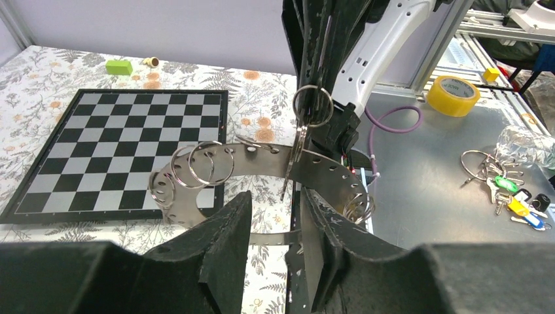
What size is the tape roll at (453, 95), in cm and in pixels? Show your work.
Physical size ≈ 10.2 cm
Edge pixels: (432, 85), (472, 106)
Apparent size = √((472 - 432)² + (106 - 85)²) = 45 px
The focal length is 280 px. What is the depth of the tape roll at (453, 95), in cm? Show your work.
Distance = focal length × physical size / apparent size = 280 × 10.2 / 45 = 63.5 cm
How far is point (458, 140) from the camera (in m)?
0.619
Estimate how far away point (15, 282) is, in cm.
3.0
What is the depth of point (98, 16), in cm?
68.1
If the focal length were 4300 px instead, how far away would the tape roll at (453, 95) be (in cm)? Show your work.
Distance = focal length × physical size / apparent size = 4300 × 10.2 / 45 = 974.7 cm
